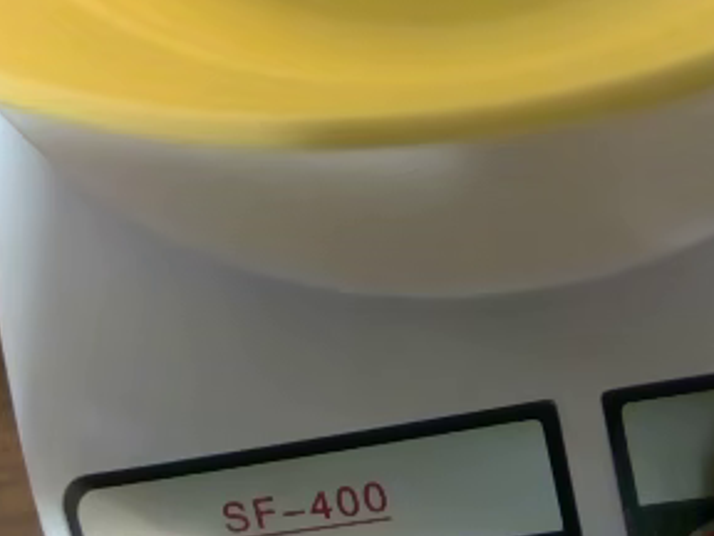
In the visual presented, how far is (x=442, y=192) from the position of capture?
0.089m

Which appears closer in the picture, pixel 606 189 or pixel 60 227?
pixel 606 189

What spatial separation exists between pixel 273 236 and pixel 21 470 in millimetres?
73

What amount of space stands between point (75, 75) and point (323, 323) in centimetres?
6.1

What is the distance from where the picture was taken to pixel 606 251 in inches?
3.64

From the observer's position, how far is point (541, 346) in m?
0.098

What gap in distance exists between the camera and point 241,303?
0.104 meters

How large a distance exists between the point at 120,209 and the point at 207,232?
1.4cm

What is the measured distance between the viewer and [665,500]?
0.098 meters

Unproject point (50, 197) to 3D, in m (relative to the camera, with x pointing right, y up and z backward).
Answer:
(-0.042, 0.010, -0.109)

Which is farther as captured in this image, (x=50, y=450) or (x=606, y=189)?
(x=50, y=450)

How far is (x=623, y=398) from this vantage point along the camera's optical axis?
9.8 cm

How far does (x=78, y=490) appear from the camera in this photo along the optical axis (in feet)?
0.366

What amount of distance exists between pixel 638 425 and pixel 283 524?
0.154 ft

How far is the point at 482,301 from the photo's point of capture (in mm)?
99

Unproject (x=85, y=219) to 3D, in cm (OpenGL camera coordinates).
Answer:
(-3.7, 0.7, -10.8)

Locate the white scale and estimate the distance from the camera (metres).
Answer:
(167, 388), 0.107 metres

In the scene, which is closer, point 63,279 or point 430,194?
point 430,194
